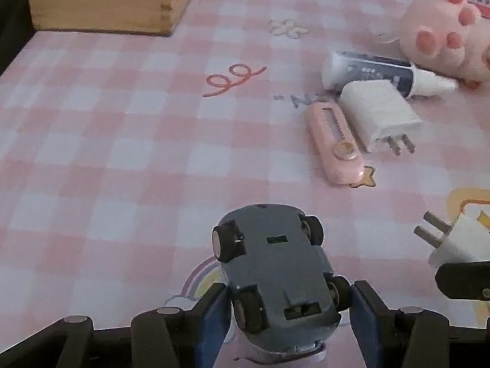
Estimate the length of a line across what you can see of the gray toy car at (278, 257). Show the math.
Physical size ~ 5.8 cm
Opposite edges: (261, 204), (309, 351)
Apparent size = sqrt((309 - 261)**2 + (351 - 204)**2) = 155 px
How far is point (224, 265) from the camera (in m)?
0.151
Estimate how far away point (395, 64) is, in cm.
32.7
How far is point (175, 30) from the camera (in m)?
0.364
